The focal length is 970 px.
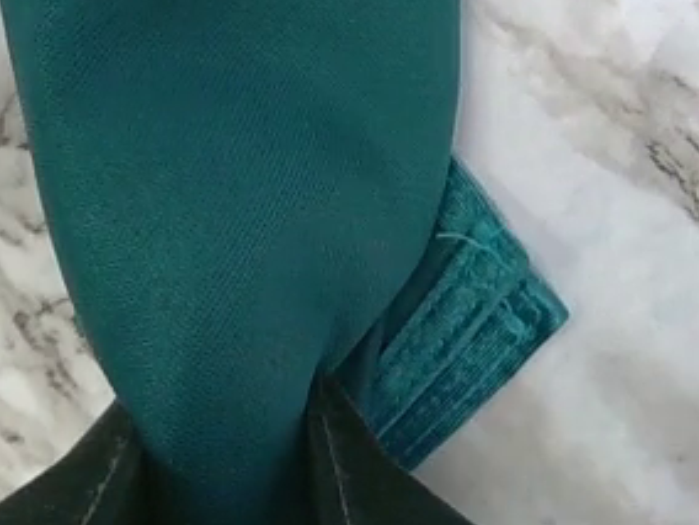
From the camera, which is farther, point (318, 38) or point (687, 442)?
point (687, 442)

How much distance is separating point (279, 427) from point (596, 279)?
0.053 meters

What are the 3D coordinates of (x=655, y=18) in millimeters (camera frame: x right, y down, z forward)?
(41, -33, 133)

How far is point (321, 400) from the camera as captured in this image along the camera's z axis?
13.1 centimetres

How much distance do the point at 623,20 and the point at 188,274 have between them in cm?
6.9

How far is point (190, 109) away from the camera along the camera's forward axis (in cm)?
11.1

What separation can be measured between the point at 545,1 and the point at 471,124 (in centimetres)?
2.0

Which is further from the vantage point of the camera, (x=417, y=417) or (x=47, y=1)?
(x=417, y=417)

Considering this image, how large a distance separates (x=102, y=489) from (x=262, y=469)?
0.086 ft

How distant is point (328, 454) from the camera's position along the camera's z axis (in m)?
0.110

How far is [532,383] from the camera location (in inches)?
5.88

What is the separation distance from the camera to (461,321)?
14.4 cm

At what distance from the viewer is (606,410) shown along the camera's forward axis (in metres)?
0.148

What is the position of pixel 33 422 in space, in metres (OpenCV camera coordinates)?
(-0.058, 0.029, 0.172)

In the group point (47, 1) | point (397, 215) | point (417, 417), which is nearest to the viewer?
point (47, 1)

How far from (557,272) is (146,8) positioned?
0.071m

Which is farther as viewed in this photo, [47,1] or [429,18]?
[429,18]

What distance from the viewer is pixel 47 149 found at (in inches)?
4.44

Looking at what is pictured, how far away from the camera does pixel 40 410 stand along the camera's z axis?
0.560 ft

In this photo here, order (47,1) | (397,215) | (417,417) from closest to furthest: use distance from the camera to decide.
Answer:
(47,1)
(397,215)
(417,417)

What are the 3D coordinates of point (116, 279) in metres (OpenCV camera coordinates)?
(-0.027, 0.002, 0.111)

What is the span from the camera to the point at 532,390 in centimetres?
14.9
